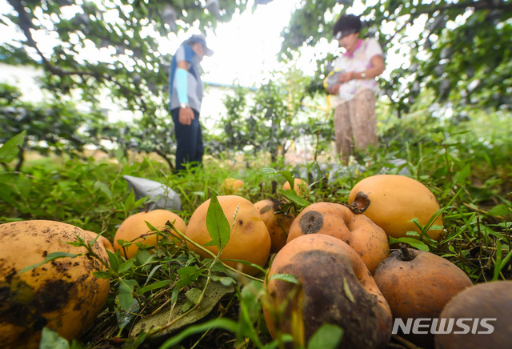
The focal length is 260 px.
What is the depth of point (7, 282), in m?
0.833
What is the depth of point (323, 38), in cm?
332.3
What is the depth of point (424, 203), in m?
1.057
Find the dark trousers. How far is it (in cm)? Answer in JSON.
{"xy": [188, 141], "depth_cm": 282.5}
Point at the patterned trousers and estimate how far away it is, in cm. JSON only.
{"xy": [356, 123], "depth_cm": 280.3}
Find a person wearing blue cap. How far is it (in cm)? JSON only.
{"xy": [187, 101], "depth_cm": 274.6}
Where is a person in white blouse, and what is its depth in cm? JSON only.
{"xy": [354, 86], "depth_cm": 280.4}
